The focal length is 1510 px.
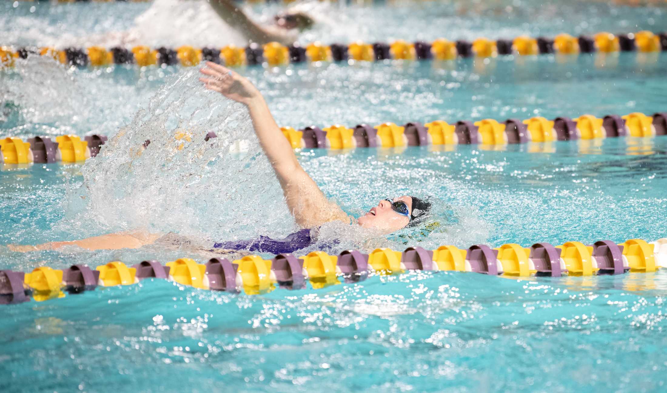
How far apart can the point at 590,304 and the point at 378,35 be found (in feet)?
45.2

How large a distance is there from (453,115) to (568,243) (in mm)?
5935

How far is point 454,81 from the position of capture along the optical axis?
14289mm

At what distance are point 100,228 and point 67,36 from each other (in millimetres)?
10869

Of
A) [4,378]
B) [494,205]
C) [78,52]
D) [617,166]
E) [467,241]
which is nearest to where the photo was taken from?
[4,378]

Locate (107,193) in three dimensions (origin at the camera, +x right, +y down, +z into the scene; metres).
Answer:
(-1.05, -0.01, 7.01)

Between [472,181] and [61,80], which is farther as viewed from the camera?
[61,80]

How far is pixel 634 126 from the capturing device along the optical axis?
1086 centimetres

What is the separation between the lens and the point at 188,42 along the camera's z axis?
16.9 m

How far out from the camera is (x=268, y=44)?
16.0 m

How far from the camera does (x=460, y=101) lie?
1296cm

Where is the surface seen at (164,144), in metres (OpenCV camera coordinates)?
(-0.80, -0.25, 7.21)

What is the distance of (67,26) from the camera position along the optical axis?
19.5 m

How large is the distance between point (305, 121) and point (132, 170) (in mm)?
4580

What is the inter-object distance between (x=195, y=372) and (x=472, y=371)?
825 millimetres

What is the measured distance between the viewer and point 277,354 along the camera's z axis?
4.65 metres

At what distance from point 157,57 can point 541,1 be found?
1150cm

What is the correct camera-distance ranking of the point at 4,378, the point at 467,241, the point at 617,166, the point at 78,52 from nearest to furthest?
1. the point at 4,378
2. the point at 467,241
3. the point at 617,166
4. the point at 78,52

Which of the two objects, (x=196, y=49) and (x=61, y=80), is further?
(x=196, y=49)

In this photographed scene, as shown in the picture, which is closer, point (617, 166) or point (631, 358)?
point (631, 358)

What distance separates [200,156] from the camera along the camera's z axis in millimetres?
7445

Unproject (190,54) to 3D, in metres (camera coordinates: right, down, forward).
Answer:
(-1.43, -1.42, 15.09)

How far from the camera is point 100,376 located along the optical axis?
14.2ft
